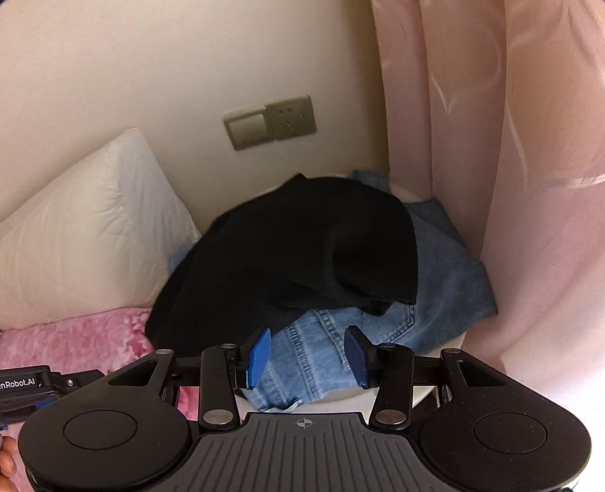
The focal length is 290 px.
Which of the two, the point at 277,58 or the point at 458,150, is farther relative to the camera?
the point at 277,58

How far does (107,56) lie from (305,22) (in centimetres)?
37.4

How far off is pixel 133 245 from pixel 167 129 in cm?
24.2

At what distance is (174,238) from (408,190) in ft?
1.643

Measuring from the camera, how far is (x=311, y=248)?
0.278 metres

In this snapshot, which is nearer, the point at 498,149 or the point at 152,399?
the point at 152,399

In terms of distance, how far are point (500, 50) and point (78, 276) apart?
734 millimetres

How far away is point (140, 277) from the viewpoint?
0.518 m

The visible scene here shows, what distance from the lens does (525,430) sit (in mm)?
40

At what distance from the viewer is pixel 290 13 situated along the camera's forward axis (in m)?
0.383

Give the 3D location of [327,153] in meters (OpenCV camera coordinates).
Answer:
(0.055, -0.202, 0.612)

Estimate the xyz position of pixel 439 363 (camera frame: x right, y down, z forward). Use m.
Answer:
(0.046, 0.039, 0.084)

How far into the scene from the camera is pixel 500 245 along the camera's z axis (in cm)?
29.0

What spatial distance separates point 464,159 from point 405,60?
16.4 centimetres

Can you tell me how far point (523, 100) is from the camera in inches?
6.48

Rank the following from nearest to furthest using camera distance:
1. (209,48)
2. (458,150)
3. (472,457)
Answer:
(472,457) < (458,150) < (209,48)

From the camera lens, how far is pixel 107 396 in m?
0.054

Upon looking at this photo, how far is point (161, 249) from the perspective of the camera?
1.814 feet

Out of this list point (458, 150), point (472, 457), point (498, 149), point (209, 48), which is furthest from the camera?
point (209, 48)

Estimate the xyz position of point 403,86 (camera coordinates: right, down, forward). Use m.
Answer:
(0.153, -0.245, 0.376)

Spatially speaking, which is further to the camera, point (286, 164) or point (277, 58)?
point (286, 164)

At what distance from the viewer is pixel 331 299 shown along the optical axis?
0.286m

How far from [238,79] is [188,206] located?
33.2 cm
